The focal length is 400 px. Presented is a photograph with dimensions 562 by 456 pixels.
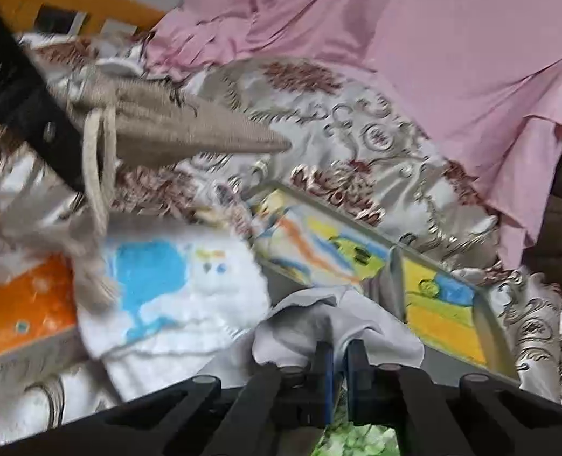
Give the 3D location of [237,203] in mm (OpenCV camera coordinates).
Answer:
(-43, -24, 400)

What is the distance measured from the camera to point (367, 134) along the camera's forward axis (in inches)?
25.38

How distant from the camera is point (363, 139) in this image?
0.636 m

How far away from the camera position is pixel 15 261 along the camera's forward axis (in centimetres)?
17.8

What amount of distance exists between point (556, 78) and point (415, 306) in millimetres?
658

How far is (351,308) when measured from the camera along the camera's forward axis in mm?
145

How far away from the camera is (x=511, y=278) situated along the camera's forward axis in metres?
0.618

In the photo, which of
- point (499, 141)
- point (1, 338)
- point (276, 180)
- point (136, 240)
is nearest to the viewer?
point (1, 338)

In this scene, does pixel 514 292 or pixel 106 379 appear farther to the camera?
pixel 514 292

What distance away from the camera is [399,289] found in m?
0.341

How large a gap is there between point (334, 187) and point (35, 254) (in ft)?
1.493

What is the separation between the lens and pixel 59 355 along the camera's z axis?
17.3cm

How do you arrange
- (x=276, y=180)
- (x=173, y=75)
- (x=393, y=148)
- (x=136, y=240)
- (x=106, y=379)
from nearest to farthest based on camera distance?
1. (x=106, y=379)
2. (x=136, y=240)
3. (x=276, y=180)
4. (x=393, y=148)
5. (x=173, y=75)

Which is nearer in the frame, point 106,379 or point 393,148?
point 106,379

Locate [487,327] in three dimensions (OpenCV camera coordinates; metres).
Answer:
(0.256, 0.123, 0.442)

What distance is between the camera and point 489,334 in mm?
424

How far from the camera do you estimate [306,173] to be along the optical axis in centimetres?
58.9

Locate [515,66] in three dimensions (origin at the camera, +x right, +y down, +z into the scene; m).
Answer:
(0.604, -0.447, 0.871)

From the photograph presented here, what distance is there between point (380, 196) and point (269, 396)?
53.5 cm

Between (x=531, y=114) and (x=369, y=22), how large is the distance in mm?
481

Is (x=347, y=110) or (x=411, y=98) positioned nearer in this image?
(x=347, y=110)

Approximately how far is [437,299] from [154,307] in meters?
0.410

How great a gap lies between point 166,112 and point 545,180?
736 mm
